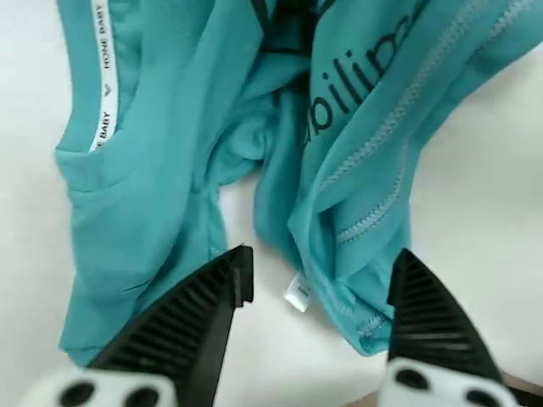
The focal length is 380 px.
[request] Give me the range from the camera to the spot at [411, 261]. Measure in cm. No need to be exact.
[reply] 12 cm
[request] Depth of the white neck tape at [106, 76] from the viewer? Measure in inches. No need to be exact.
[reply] 8 in
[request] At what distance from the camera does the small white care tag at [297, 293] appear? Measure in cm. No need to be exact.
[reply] 20 cm
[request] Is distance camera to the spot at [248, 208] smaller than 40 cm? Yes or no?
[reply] yes
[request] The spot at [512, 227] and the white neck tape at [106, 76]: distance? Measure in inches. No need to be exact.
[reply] 8 in
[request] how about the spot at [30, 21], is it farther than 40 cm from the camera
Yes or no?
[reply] no
